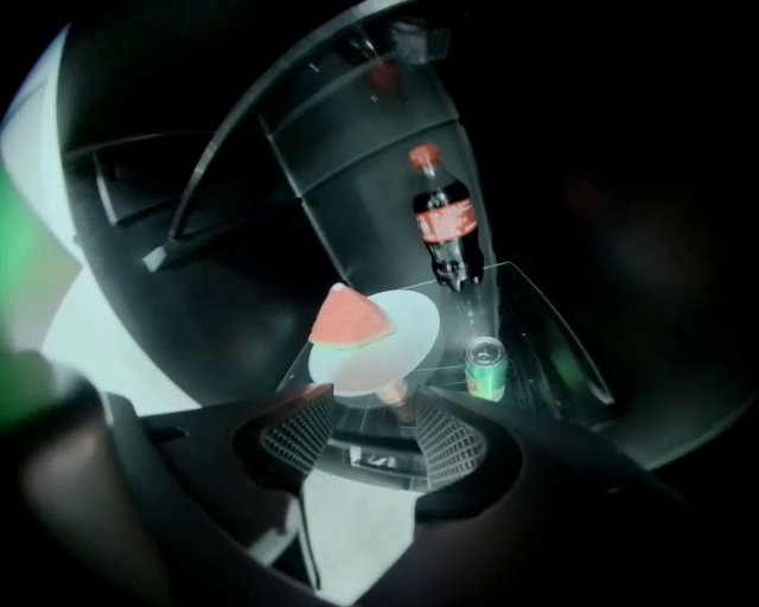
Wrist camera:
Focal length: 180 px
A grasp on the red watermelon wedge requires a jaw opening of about 7cm.
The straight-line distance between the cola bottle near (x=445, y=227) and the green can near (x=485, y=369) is 19cm.
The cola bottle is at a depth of 16cm.
